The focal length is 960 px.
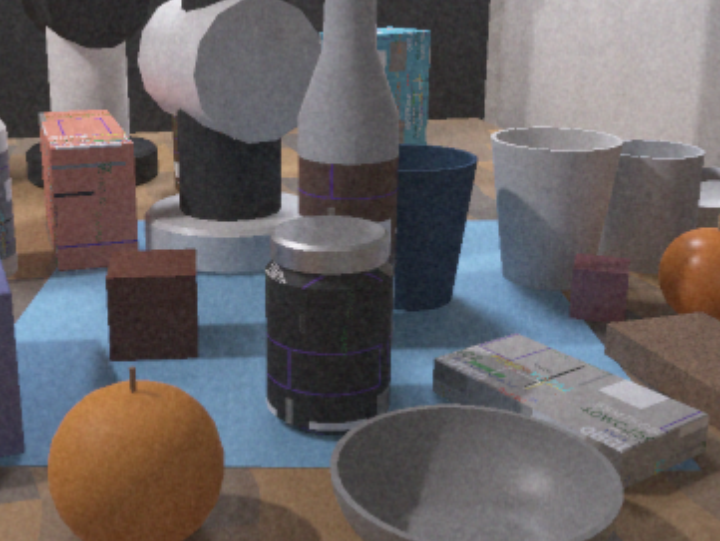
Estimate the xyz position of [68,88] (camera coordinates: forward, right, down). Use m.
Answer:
(0.937, -0.294, -0.183)

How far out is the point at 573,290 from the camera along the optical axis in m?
0.638

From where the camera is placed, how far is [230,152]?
0.705 m

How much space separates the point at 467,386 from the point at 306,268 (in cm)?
11.6

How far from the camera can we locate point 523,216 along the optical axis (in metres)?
0.679

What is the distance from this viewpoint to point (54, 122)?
777 millimetres

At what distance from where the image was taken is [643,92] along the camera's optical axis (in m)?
1.072

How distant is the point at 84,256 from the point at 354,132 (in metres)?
0.277

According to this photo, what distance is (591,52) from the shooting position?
116.5cm

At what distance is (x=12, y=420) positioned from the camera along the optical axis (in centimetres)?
44.6

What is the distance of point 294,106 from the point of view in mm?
700

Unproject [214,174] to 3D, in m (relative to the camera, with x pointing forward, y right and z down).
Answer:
(0.710, -0.109, -0.072)

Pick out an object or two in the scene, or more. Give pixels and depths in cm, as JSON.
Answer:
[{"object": "mug", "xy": [657, 200], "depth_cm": 71.9}, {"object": "jar", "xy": [328, 322], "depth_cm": 45.6}]
